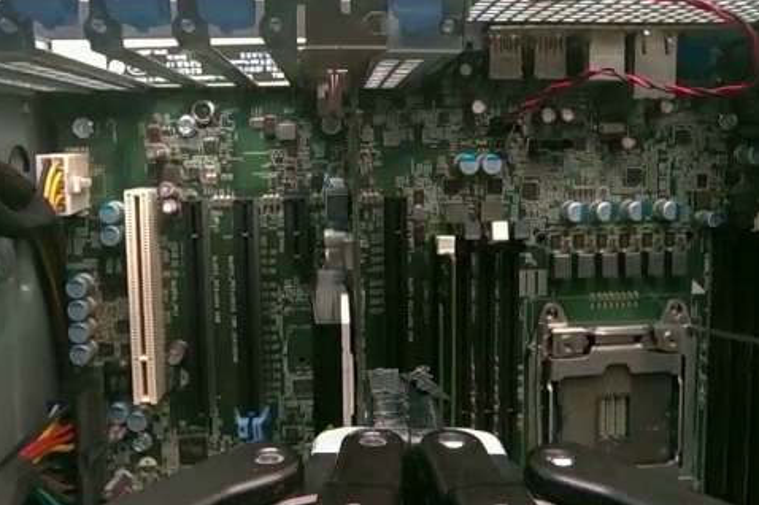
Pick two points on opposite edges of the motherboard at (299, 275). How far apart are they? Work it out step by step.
True size ≈ 27.0 cm
Endpoints: (68, 283), (708, 262)
Apparent size = sqrt((708 - 68)^2 + (283 - 262)^2) = 640 px
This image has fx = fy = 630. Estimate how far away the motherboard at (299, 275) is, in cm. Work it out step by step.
Distance = focal length * true size / apparent size = 630 * 27.0 / 640 = 26.6 cm
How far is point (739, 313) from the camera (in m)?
0.274
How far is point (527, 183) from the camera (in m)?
0.264
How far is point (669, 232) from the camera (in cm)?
27.0
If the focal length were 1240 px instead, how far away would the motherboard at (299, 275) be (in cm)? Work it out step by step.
Distance = focal length * true size / apparent size = 1240 * 27.0 / 640 = 52.3 cm
